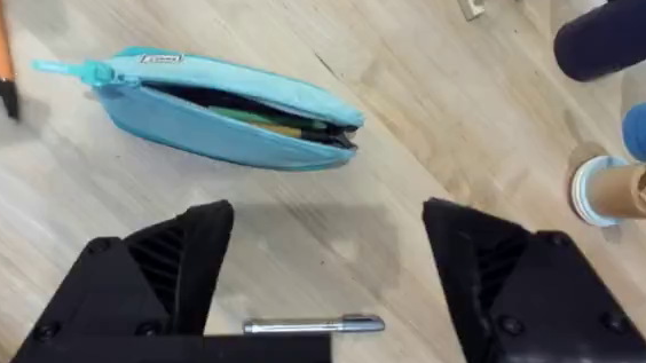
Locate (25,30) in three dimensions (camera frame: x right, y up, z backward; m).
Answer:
(-0.269, 0.137, -0.380)

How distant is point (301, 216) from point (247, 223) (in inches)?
2.12

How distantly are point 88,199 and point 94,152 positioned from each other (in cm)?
4.4

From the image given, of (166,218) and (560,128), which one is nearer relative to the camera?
(166,218)

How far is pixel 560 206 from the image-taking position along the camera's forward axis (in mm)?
484

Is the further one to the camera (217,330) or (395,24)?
(395,24)

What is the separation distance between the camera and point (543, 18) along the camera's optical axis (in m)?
0.49

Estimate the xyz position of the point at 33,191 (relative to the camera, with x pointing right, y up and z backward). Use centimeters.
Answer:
(-26.0, -0.9, -37.7)

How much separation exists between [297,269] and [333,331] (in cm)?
7.3

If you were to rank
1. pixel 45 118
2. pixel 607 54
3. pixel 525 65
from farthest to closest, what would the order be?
pixel 525 65 → pixel 607 54 → pixel 45 118

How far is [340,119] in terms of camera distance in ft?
1.21

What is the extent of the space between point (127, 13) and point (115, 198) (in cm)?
17.6

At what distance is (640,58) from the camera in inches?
16.81

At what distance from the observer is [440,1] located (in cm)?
46.3

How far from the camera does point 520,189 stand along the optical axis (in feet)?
1.56

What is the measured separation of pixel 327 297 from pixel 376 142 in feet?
0.55

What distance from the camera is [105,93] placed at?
1.083 ft

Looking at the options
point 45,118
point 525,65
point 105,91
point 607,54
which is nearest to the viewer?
point 105,91

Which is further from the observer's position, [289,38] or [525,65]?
[525,65]

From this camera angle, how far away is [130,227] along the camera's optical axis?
393 mm

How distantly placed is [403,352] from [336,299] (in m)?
0.09

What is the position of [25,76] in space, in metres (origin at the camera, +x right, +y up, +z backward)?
(-0.269, 0.095, -0.379)

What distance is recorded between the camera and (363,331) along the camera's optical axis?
424 millimetres
